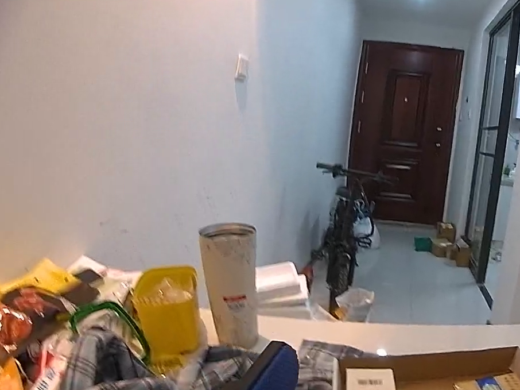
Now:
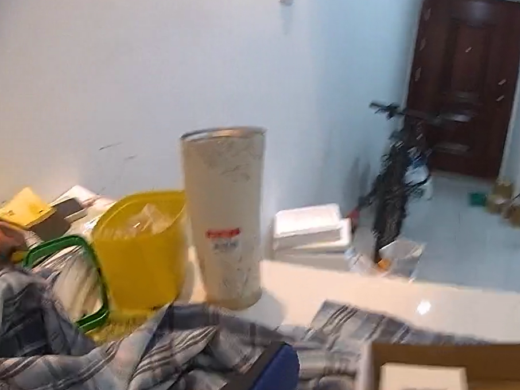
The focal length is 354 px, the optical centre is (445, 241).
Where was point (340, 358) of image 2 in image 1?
[320, 372]
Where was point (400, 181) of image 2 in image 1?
[349, 234]
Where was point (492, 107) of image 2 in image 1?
[431, 153]
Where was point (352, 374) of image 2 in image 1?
[329, 380]
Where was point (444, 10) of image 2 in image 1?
[382, 62]
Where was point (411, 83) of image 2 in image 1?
[353, 135]
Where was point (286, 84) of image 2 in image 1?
[243, 154]
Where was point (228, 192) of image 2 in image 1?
[237, 271]
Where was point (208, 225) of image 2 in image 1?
[223, 293]
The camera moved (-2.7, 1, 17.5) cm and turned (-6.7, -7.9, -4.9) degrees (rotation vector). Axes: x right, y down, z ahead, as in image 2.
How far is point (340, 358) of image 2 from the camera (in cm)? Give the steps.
Match in image 1: (320, 372)
Lens distortion: too large to triangulate
Estimated depth ≈ 25.8 cm
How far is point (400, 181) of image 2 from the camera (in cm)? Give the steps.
Match in image 1: (349, 234)
Lens distortion: small
Without the rotation = (349, 234) rotated by (6.7, 7.9, 4.9) degrees = (402, 187)
Shift in y = 187 - 181 = 6 px, too small to triangulate
Estimated depth ≈ 241.4 cm
